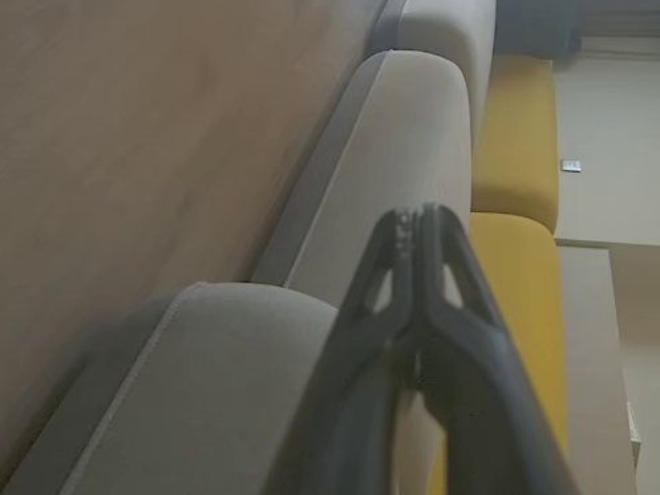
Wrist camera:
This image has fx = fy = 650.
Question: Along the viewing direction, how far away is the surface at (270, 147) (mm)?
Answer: 1290 millimeters

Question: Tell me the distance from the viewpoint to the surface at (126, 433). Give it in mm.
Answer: 674 millimeters

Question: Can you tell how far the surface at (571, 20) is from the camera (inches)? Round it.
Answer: 109 inches

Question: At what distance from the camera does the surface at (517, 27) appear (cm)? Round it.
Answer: 279 centimeters

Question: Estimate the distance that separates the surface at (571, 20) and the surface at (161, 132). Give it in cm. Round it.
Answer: 242 centimeters

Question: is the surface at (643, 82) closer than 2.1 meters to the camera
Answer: no

